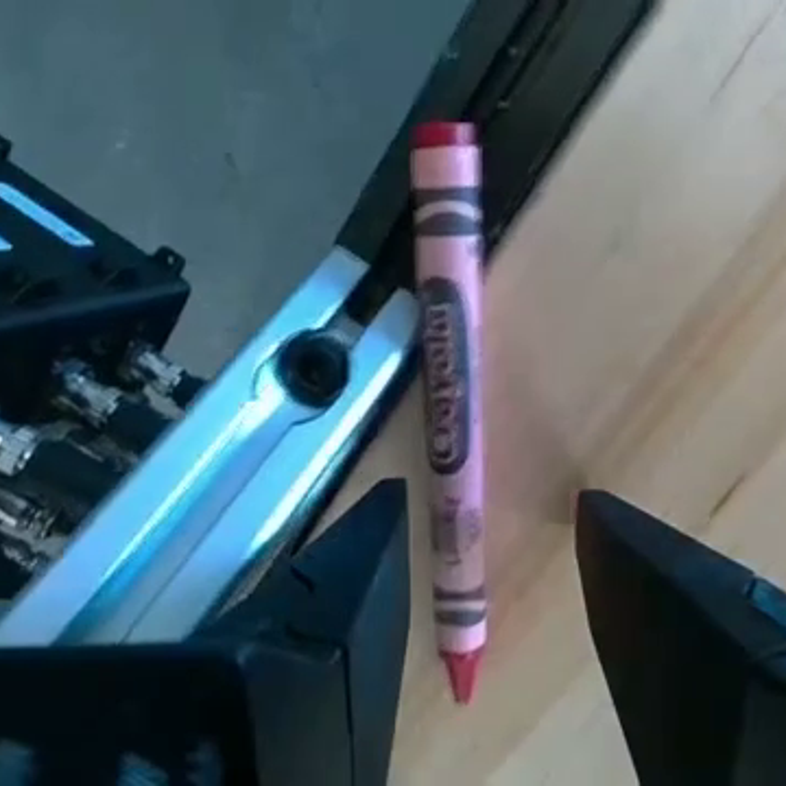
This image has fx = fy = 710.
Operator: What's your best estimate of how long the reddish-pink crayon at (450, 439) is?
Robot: About 8.7 centimetres
